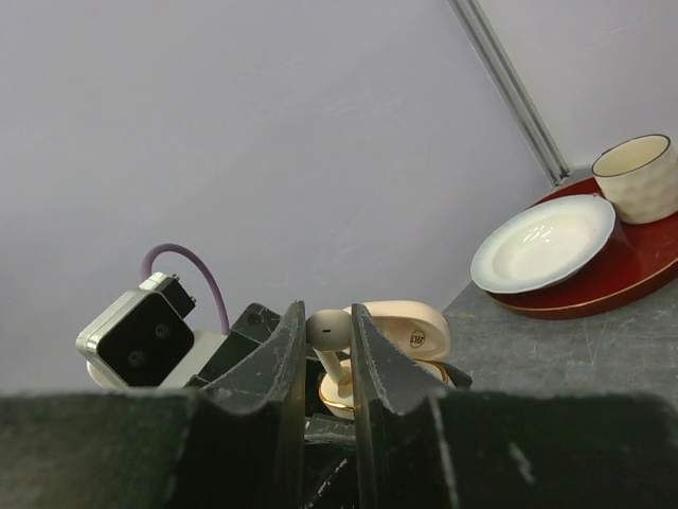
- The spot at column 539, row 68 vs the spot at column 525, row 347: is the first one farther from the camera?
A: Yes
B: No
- A: Yes
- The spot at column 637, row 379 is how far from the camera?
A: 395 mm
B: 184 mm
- A: 395 mm
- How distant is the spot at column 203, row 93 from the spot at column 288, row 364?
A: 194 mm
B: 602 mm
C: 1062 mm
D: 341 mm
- B: 602 mm
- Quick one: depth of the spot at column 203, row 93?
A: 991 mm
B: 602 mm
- B: 602 mm
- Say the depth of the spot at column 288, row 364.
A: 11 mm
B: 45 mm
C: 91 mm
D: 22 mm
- C: 91 mm
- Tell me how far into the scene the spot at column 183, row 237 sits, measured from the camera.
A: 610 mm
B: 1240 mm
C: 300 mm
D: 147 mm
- A: 610 mm
